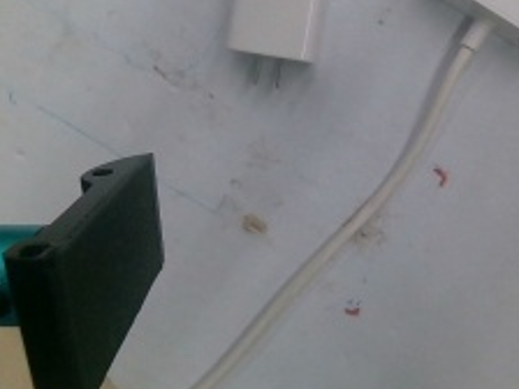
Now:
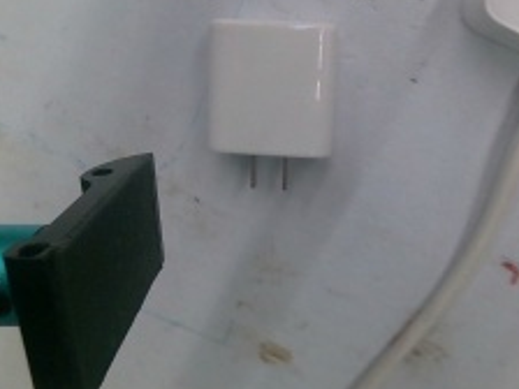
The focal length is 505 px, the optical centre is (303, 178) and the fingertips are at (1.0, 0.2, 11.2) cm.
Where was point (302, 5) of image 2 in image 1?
out of view
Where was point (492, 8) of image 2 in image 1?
out of view
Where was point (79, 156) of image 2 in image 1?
[128, 53]
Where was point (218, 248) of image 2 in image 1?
[222, 135]
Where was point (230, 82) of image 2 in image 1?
[248, 0]
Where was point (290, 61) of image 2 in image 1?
out of view
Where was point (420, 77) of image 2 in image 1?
[386, 20]
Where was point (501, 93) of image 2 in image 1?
[443, 38]
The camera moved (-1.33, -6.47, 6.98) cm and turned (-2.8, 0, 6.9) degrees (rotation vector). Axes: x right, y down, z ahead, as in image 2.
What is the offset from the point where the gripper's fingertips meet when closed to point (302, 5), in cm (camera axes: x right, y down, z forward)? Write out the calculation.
Same point in image 1: out of view, so can't triangulate
Depth ≈ 20.0 cm
Right of the camera = (x - centre x) × depth / focal length = (302 - 303) × 20.0 / 505 = 0.0 cm
Down from the camera = (y - centre y) × depth / focal length = (5 - 178) × 20.0 / 505 = -6.9 cm
From the fingertips = (right, down, depth) - fingertips = (0.0, -6.9, 20.0) - (1.0, 0.2, 11.2) = (-1.0, -7.1, 8.8) cm
Between the fingers? no
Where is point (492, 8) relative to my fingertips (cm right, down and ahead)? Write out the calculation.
Same point in image 1: out of view, so can't triangulate
Depth ≈ 16.9 cm
Right of the camera = (x - centre x) × depth / focal length = (492 - 303) × 16.9 / 505 = 6.3 cm
Down from the camera = (y - centre y) × depth / focal length = (8 - 178) × 16.9 / 505 = -5.7 cm
From the fingertips = (right, down, depth) - fingertips = (6.3, -5.7, 16.9) - (1.0, 0.2, 11.2) = (5.3, -5.9, 5.7) cm
Between the fingers? no
